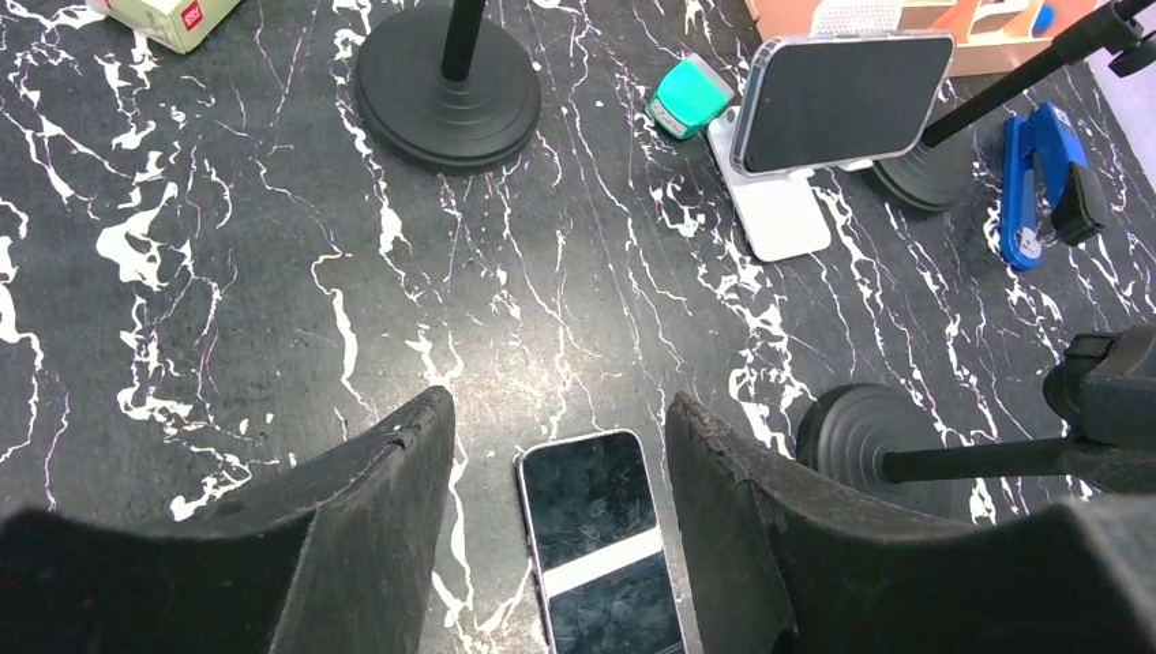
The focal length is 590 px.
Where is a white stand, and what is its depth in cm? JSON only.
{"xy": [776, 205], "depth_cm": 41.2}
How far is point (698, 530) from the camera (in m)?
0.11
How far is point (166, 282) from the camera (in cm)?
29.0
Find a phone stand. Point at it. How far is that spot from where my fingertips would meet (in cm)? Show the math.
Where the fingertips would meet: at (558, 403), depth ≈ 14.9 cm
Phone stand: at (447, 91), depth ≈ 34.6 cm
Ahead = object depth − fingertip depth = 34.6 − 14.9 = 19.7 cm
Right of the fingertips ≈ -6.8 cm
Down from the fingertips ≈ -15.9 cm
Distance = √(ahead² + right² + down²) = √(19.7² + (-6.8)² + (-15.9)²) = 26.2 cm
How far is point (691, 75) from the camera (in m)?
0.40
